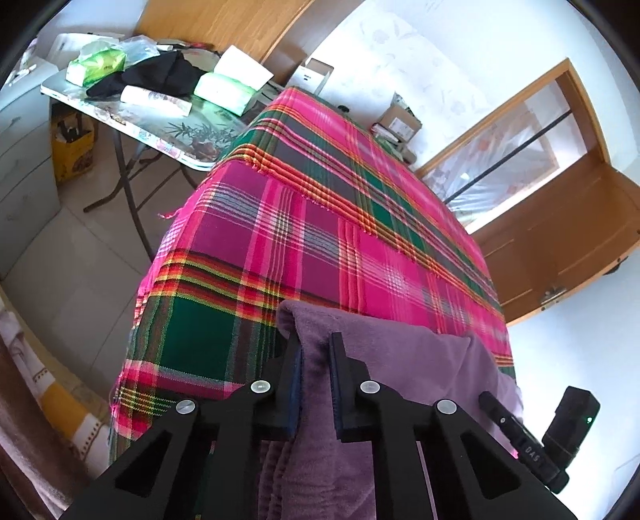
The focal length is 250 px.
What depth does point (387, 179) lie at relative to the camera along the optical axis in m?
0.397

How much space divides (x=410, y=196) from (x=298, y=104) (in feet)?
0.868

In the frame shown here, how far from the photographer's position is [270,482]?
8.8cm

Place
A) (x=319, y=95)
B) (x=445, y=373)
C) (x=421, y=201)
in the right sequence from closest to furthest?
(x=445, y=373) → (x=421, y=201) → (x=319, y=95)

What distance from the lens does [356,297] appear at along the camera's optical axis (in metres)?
0.205

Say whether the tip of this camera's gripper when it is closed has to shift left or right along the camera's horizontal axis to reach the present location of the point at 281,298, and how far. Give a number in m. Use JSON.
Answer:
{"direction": "left", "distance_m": 0.024}

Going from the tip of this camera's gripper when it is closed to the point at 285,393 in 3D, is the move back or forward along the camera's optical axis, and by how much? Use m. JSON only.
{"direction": "back", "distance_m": 0.052}

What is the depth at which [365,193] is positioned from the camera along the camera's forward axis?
30.7 centimetres

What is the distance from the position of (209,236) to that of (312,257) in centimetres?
8.1

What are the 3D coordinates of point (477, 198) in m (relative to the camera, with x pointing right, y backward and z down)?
(1.281, -1.629, -0.618)

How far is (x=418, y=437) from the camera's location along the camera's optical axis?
2.49 inches

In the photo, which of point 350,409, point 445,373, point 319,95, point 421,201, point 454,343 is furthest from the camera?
point 319,95

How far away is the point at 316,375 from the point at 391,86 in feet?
4.898

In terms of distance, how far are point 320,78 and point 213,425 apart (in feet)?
4.767

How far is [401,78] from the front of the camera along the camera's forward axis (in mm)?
984

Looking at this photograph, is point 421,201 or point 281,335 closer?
point 281,335

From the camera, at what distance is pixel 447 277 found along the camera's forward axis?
0.366m

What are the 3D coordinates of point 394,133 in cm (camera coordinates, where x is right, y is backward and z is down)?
(40.8, -112.6, -75.9)

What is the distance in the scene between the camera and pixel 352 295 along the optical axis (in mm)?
203

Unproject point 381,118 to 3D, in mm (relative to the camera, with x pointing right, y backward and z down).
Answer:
(344, -1126, -854)

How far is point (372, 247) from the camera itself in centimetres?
25.6

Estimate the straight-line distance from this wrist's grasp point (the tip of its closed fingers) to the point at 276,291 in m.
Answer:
0.046

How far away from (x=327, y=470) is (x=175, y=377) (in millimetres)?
87

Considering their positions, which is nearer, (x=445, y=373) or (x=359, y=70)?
(x=445, y=373)

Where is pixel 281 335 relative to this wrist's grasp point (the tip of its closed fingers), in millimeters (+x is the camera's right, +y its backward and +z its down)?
(-23, -16, 2)

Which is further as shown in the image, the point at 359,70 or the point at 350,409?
the point at 359,70

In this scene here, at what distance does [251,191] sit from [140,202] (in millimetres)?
830
